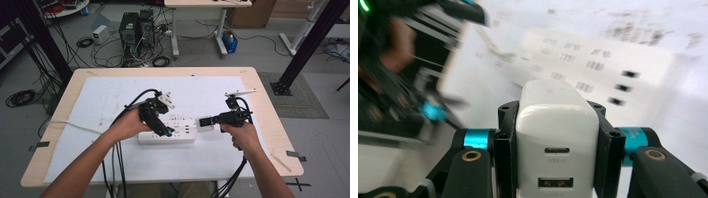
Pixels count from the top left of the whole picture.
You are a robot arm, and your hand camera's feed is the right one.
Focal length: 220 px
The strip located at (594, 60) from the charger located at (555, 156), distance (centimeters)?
17.5 centimeters
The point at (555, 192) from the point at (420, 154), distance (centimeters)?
306.3 centimeters
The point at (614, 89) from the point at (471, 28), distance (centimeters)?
45.2 centimeters
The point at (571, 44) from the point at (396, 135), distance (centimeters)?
283.5 centimeters
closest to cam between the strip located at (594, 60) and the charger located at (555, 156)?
the charger
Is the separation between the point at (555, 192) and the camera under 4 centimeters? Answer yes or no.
no
